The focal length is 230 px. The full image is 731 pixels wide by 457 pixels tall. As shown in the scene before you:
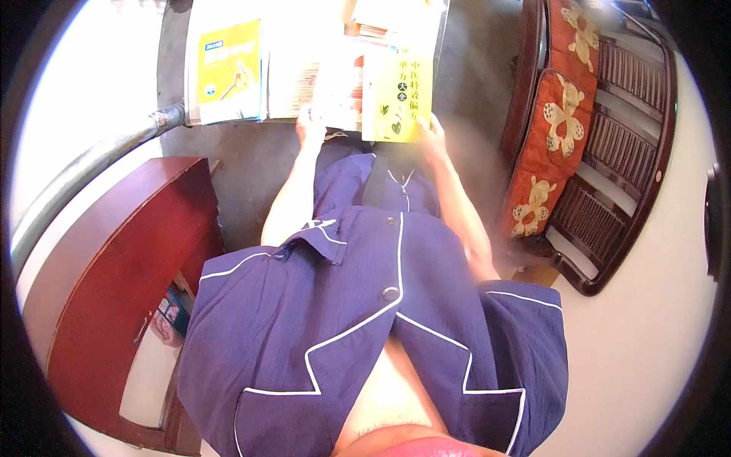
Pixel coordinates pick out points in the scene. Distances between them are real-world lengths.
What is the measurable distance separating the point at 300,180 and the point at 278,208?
3.27 inches

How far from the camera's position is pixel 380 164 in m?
0.521

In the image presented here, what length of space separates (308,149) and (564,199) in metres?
1.399

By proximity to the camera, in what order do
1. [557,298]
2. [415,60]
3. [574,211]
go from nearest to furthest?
[557,298] < [415,60] < [574,211]

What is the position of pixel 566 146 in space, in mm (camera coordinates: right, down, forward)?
(1032, -403, 822)

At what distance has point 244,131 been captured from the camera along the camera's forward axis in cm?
118.4

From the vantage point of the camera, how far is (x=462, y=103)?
1075mm

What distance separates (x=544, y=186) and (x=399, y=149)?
92.9 cm

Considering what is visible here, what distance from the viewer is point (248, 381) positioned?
144mm

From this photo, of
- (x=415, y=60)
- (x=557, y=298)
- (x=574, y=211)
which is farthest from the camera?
(x=574, y=211)

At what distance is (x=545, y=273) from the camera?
1.171 meters

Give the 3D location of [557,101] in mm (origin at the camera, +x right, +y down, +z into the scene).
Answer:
(872, -562, 682)

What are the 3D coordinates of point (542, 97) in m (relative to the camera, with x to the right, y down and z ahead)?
(0.798, -0.570, 0.710)

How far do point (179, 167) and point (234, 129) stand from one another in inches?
16.18

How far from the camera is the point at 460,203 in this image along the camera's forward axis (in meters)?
0.429

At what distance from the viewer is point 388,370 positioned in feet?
0.591

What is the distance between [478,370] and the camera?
156 mm

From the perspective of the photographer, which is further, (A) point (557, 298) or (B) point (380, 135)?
(B) point (380, 135)

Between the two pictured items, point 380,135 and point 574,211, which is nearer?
point 380,135

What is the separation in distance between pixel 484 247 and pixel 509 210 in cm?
91.1

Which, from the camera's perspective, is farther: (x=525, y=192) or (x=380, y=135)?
(x=525, y=192)

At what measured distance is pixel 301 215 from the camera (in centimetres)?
41.9

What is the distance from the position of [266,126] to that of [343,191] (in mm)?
1078
